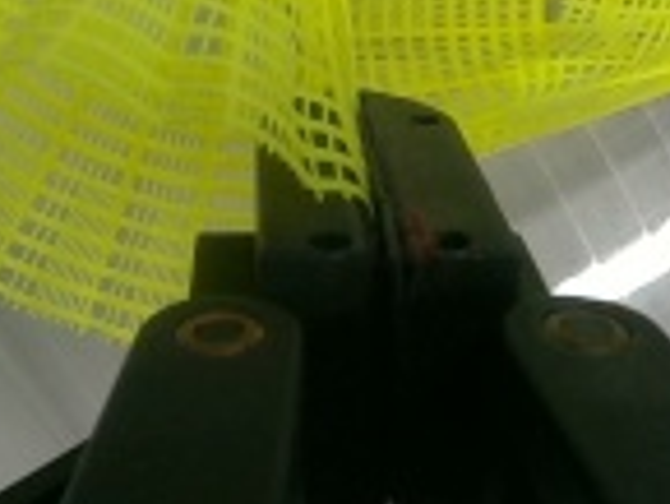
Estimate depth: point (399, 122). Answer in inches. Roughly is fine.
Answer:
~4 in
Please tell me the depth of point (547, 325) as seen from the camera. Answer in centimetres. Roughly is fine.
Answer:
~8 cm
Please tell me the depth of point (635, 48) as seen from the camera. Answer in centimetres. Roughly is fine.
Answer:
~13 cm
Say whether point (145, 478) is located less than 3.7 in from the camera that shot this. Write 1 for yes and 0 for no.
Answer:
1
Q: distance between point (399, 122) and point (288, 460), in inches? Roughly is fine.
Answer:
~2 in
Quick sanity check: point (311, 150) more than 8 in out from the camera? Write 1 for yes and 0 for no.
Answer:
0
